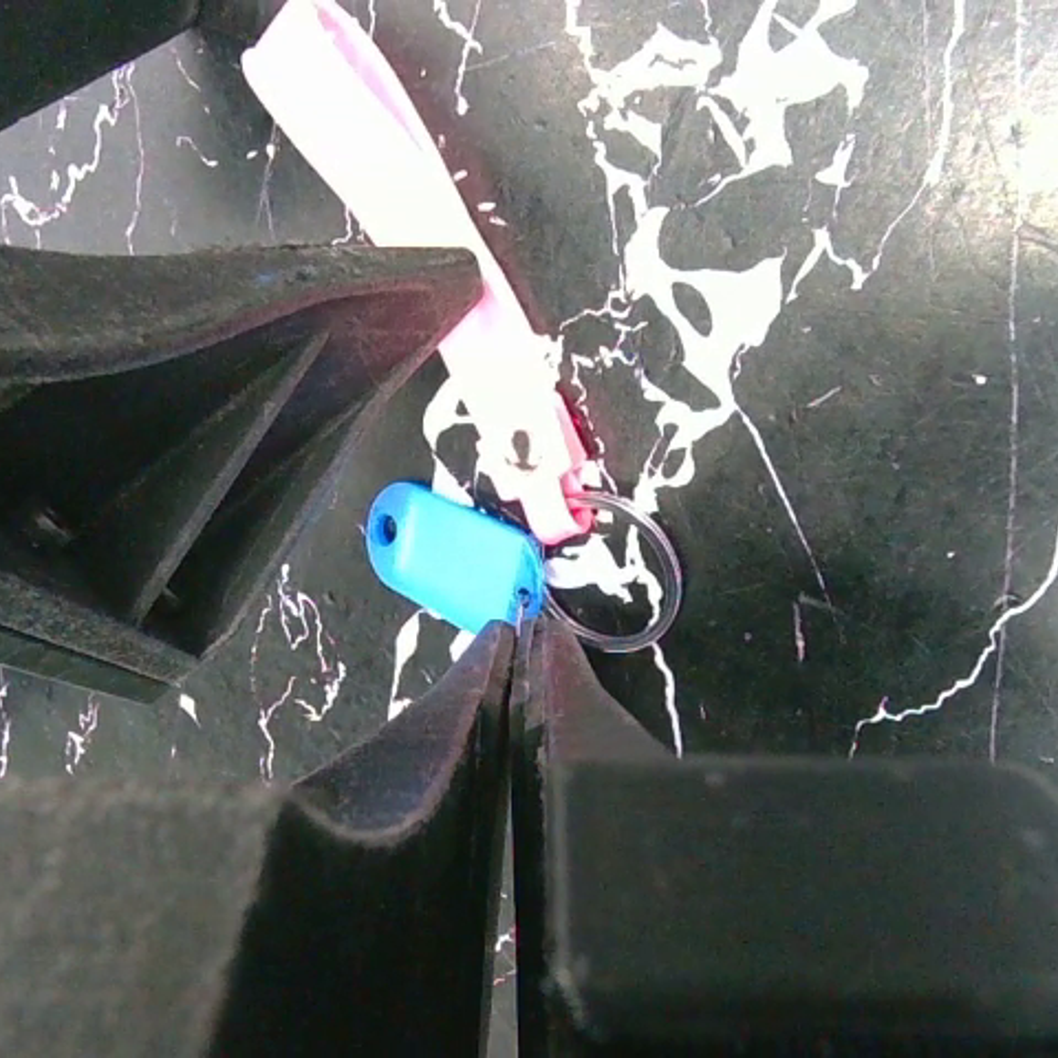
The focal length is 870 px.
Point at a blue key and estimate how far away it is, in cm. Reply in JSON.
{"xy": [463, 563], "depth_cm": 16.2}
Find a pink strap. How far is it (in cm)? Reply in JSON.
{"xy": [316, 71], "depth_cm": 14.7}
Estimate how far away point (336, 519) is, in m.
0.187
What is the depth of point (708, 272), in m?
0.136
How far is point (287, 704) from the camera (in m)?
0.209
